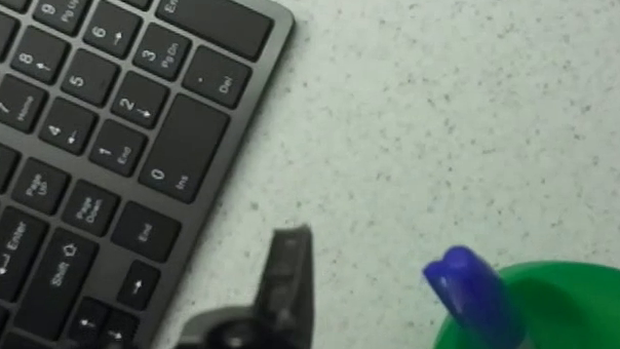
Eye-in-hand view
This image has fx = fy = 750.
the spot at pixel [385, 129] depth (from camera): 27.6 cm
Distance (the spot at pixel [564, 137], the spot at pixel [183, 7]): 14.5 cm
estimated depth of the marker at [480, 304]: 16.3 cm
